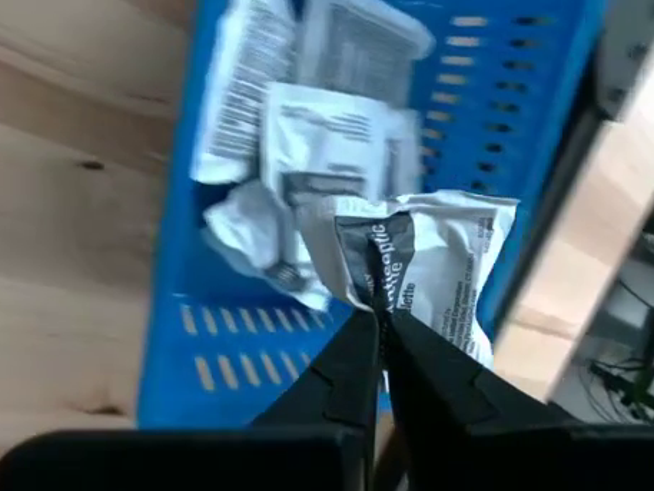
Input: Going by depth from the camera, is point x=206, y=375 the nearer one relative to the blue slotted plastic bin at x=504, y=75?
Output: yes
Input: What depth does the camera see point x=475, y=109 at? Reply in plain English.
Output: By my estimate, point x=475, y=109 is 16.1 cm from the camera.
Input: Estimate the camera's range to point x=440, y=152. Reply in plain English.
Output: The scene depth at point x=440, y=152 is 17.1 cm.
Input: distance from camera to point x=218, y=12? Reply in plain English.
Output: The distance from the camera to point x=218, y=12 comes out to 9.5 cm.
